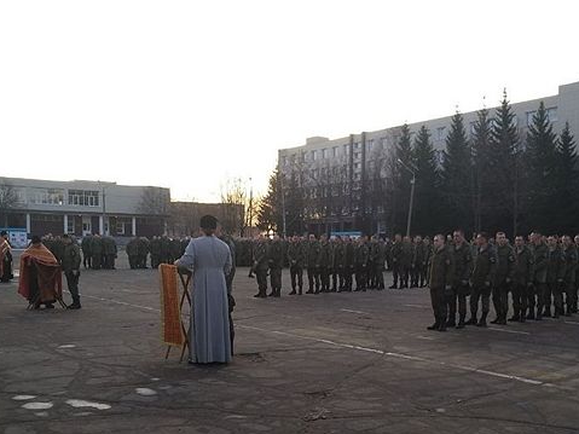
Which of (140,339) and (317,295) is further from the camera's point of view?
(317,295)

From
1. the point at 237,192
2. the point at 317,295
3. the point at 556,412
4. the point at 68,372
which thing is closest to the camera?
the point at 556,412

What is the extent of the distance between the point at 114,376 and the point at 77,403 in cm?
127

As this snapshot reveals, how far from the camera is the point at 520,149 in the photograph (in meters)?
50.3

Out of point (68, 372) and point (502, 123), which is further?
point (502, 123)

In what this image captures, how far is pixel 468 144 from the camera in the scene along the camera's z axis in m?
53.9

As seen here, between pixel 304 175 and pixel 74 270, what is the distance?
196 feet

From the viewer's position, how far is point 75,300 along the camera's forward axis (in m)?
16.0

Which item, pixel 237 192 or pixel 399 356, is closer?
pixel 399 356

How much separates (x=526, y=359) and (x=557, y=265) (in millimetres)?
6165

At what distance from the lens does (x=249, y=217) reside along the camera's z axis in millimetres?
78820

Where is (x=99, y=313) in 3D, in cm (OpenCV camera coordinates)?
(-463, 237, 1484)

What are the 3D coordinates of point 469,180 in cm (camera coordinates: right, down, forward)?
(1577, -318, 5084)

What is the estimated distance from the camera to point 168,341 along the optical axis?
9.08m

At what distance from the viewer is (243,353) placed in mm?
9570

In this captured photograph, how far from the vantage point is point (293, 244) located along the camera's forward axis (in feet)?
69.9

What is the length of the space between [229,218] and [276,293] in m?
57.4

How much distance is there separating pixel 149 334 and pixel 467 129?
6616 centimetres

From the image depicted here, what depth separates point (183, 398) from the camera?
22.4 feet

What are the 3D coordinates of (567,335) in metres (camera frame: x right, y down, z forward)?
(5.66, 2.41, 11.66)

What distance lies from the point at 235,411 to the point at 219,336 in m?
2.42

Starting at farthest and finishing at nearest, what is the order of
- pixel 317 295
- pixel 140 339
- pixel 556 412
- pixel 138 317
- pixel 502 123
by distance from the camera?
pixel 502 123, pixel 317 295, pixel 138 317, pixel 140 339, pixel 556 412

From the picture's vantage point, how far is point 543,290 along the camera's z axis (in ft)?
46.4
